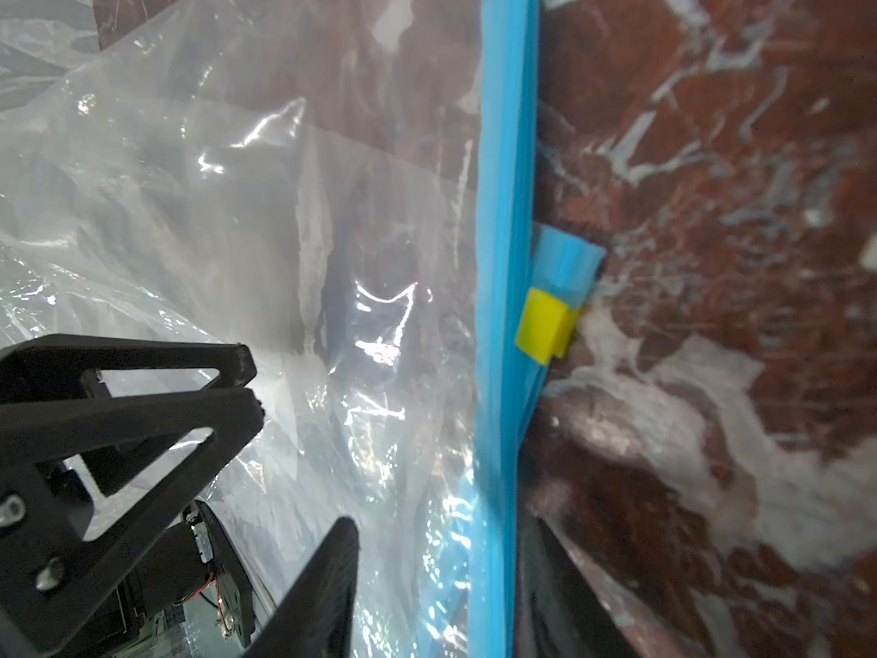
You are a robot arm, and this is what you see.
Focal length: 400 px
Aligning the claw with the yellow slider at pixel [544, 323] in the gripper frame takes 0.02 metres to the right and 0.05 metres up.
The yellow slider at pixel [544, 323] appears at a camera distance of 0.09 metres.
